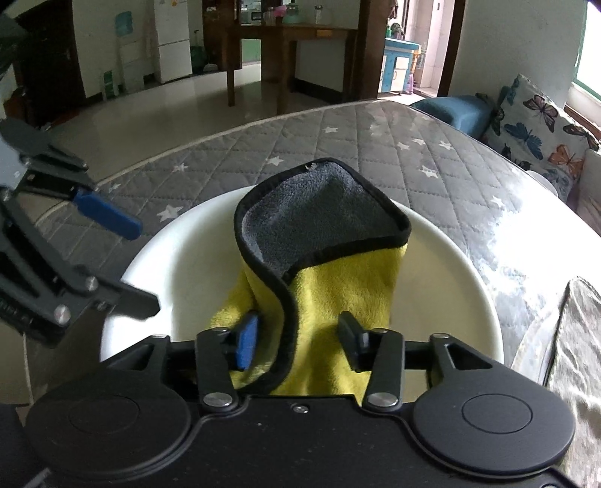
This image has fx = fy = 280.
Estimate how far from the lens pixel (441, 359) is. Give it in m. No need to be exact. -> About 0.07 metres.
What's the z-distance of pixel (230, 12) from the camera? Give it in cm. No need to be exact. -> Its depth is about 285 centimetres.
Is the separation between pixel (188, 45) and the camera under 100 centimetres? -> nope
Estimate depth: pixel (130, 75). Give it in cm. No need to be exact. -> I'd say 293 centimetres.
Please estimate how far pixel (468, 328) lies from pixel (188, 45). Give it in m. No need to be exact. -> ~4.40 metres
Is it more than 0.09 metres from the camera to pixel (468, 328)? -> yep
